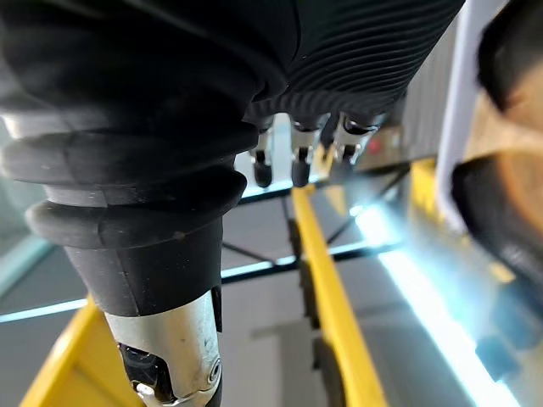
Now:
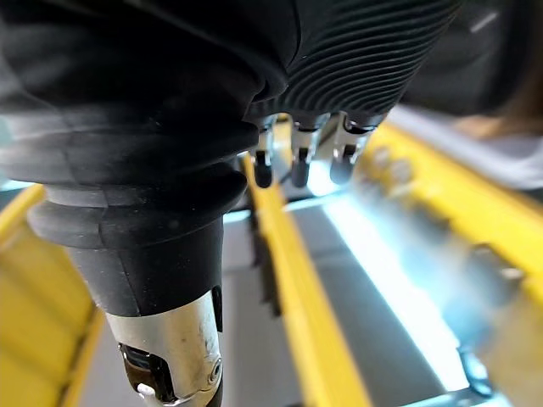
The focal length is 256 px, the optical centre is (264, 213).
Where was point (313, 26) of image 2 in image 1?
on the gripper
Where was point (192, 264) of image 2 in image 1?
on the gripper
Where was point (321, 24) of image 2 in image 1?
on the gripper
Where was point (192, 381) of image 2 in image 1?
on the gripper
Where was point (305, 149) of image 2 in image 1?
on the gripper
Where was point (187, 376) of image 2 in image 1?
on the gripper
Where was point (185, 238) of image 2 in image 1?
on the gripper
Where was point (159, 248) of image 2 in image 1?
on the gripper
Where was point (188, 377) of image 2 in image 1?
on the gripper
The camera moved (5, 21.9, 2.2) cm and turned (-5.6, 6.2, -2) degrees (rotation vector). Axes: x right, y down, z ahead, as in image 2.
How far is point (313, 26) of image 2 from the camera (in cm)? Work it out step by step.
In image 1: it moves with the camera, so can't triangulate
Depth by eye ~ 6.2 cm
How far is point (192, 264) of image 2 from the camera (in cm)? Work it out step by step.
In image 1: it moves with the camera, so can't triangulate
Depth by eye ~ 7.5 cm
